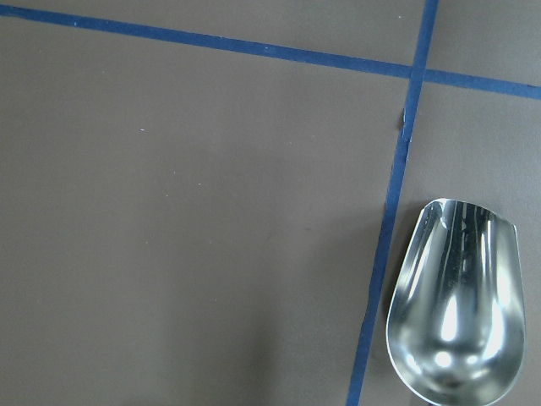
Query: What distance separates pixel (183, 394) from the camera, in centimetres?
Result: 33.2
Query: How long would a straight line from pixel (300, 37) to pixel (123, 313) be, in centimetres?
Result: 27.3
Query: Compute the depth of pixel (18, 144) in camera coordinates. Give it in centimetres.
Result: 33.7
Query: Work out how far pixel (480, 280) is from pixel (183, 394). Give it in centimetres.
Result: 25.6
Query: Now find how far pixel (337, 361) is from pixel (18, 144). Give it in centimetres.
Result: 32.8
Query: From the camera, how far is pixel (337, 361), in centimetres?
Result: 32.0
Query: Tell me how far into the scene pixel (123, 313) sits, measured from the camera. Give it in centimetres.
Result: 33.4
